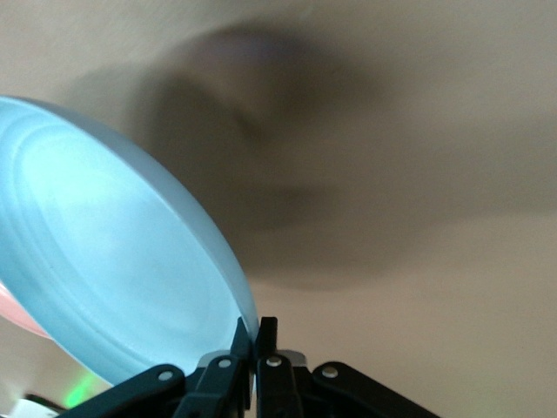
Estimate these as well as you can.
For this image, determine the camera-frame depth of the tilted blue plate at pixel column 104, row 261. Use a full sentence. Looking through the camera, the tilted blue plate at pixel column 104, row 261 is about 190 millimeters away.
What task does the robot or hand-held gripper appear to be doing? Picking up or moving a dish
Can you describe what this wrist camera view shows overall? A light blue, round dish is tilted up at the left, with its rim at the black gripper fingers at the bottom. A bit of something pink shows behind it, along with a green glow near the lower left corner. The background is a plain beige surface with soft, dark shadows across it.
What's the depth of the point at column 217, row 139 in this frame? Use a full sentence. The camera depth at the point at column 217, row 139 is 224 millimeters.
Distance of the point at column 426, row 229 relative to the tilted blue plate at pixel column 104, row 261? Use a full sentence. The real-world distance between the tilted blue plate at pixel column 104, row 261 and the point at column 426, row 229 is approximately 197 millimeters.
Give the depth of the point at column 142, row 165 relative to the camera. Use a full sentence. The point at column 142, row 165 has a depth from the camera of 121 millimeters.
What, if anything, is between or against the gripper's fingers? The rim of a light blue dish
